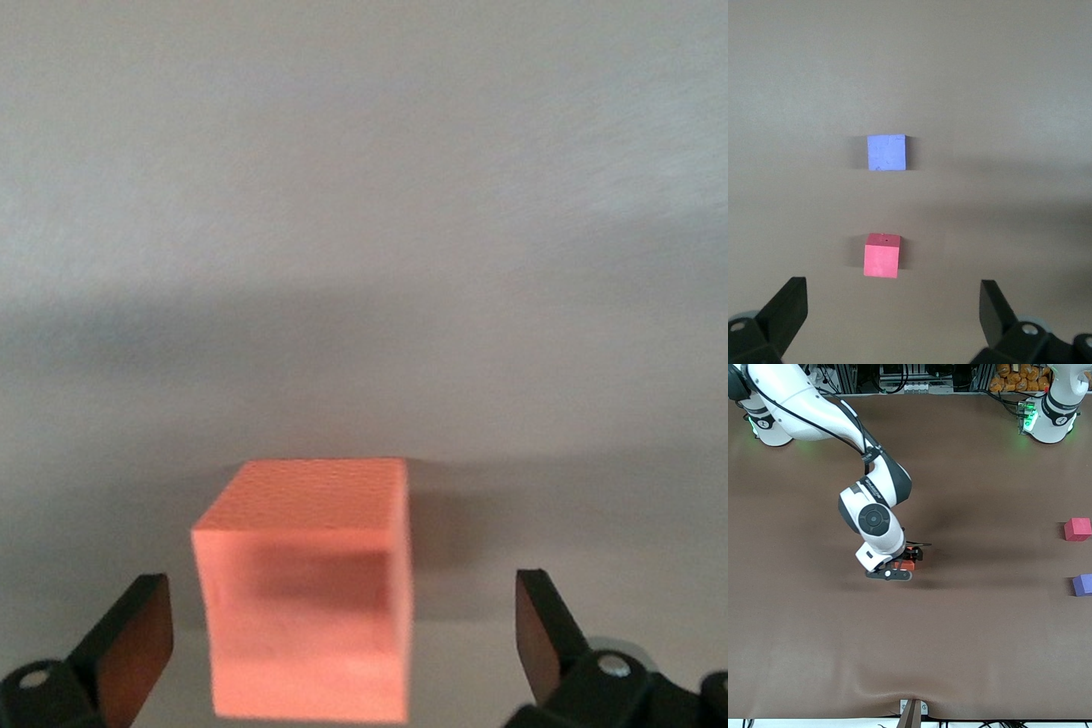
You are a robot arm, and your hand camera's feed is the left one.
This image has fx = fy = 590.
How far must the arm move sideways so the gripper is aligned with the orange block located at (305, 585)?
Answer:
Left: 0.010 m.
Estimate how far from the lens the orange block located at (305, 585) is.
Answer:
Approx. 0.157 m.
